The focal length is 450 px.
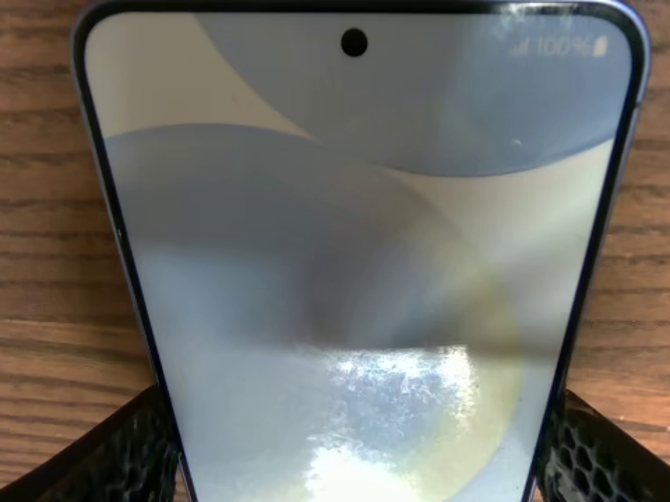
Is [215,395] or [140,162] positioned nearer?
[140,162]

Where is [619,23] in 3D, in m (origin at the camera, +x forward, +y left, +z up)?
(0.059, -0.039, 0.032)

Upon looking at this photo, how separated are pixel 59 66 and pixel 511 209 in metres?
0.073

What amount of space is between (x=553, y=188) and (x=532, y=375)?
39 mm

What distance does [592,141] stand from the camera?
66mm

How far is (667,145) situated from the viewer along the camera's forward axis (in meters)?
0.067

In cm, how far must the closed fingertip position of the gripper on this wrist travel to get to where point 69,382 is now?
6.3

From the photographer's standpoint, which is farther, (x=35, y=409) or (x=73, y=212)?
(x=35, y=409)

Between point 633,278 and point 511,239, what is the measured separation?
0.085ft

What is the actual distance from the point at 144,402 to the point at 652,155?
9.5 centimetres

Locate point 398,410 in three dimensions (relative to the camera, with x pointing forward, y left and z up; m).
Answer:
(0.093, -0.013, -0.033)

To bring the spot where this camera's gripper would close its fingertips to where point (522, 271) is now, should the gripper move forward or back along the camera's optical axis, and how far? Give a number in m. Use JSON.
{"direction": "back", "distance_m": 0.018}

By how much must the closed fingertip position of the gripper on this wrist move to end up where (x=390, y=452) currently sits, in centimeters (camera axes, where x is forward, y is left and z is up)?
(0.4, -0.6, -1.0)

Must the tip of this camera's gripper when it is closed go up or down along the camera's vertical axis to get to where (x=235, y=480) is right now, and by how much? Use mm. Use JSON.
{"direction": "down", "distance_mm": 18}

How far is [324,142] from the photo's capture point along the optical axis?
0.070 m

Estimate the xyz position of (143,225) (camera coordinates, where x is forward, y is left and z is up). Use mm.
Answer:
(78, 32, 4)

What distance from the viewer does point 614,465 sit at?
0.064 m

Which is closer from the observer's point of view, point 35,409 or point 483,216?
point 483,216

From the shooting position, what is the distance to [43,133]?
7.5 cm

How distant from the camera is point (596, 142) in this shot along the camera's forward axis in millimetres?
66

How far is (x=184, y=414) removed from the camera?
3.84 inches

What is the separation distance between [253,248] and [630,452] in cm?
6.7

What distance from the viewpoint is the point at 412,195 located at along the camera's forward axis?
7.3cm

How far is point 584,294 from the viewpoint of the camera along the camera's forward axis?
7.8 centimetres

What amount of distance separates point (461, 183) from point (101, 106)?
0.185 ft
